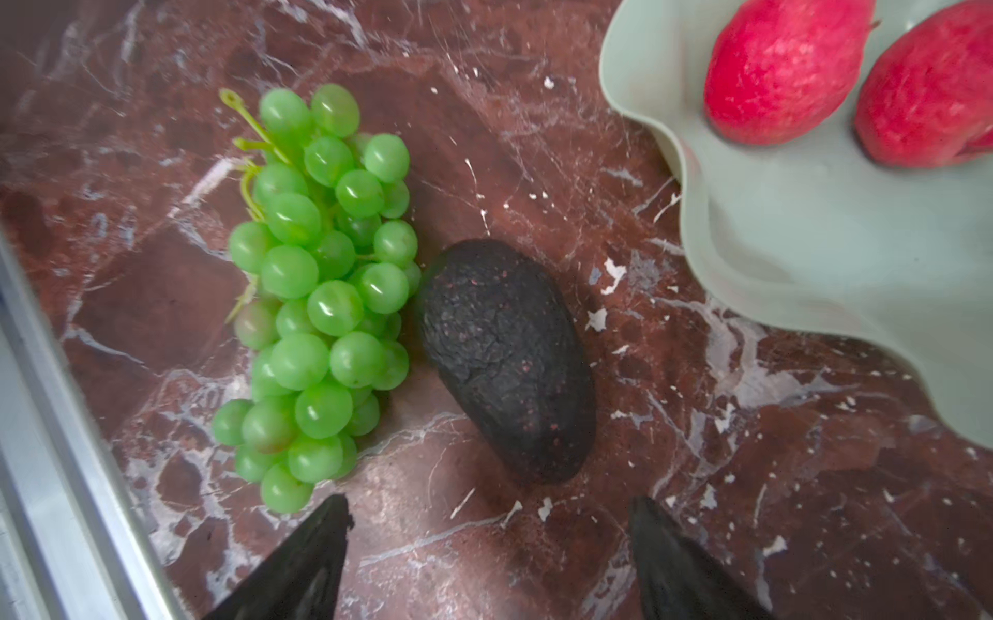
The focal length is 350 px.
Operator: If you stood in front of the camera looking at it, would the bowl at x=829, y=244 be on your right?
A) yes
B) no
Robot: B
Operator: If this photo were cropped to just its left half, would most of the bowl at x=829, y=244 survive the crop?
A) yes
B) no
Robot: B
